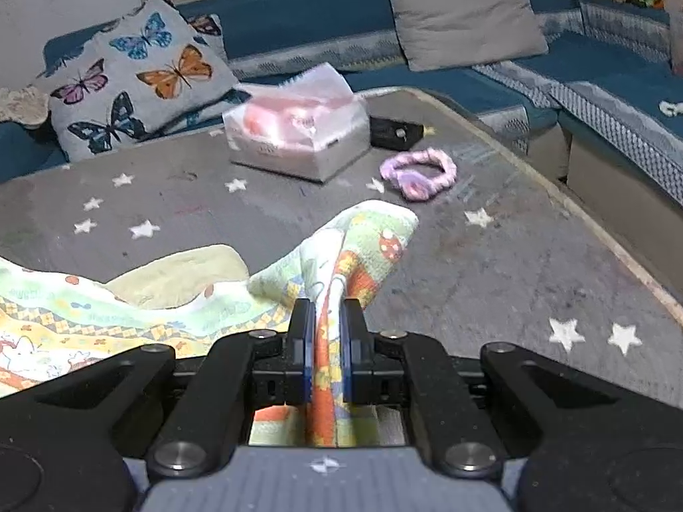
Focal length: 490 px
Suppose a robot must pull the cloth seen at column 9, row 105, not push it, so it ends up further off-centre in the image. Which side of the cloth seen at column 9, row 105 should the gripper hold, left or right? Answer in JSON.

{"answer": "left"}

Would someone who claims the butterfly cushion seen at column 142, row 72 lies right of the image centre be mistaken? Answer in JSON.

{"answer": "yes"}

